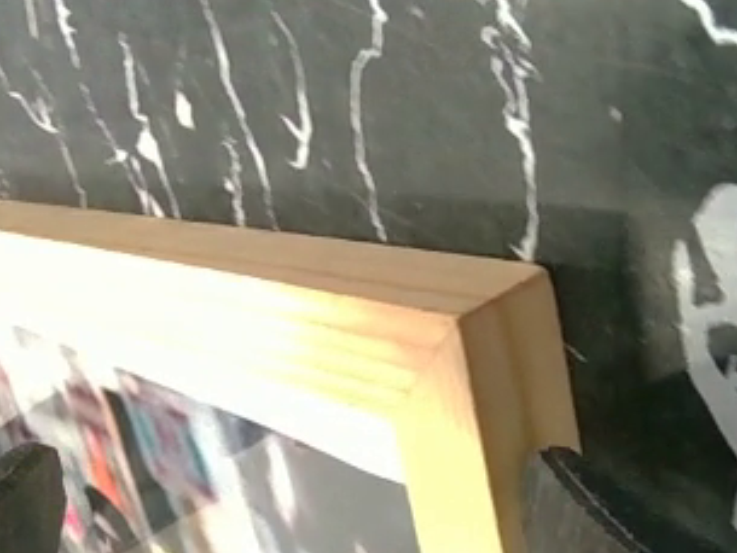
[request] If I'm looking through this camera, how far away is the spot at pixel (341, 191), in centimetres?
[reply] The depth is 18.4 centimetres.
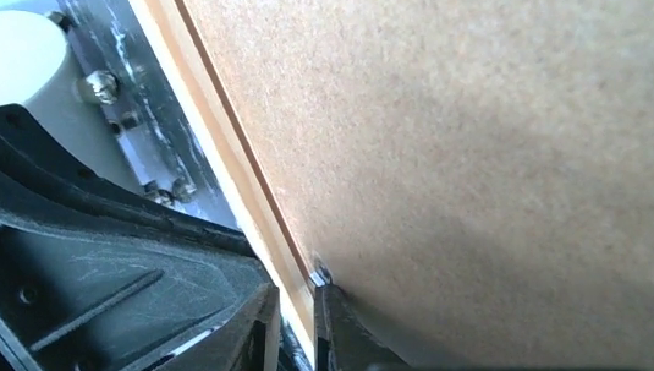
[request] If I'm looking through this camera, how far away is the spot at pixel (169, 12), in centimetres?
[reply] The depth is 13.8 centimetres.
